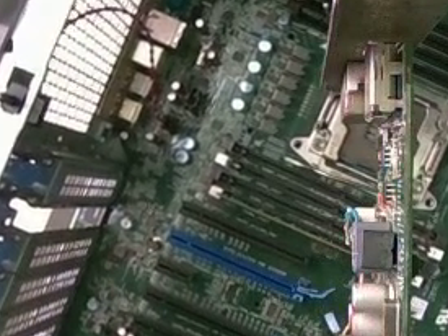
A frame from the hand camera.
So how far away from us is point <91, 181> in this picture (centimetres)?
I'd estimate 38.5 centimetres.

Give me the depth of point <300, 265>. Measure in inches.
16.3 inches.

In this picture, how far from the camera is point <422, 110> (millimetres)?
That's 408 millimetres.

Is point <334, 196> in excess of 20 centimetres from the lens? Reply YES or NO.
YES

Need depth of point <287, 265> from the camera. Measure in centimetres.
I'd estimate 41.6 centimetres.

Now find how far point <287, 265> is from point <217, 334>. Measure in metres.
Close to 0.066 metres.

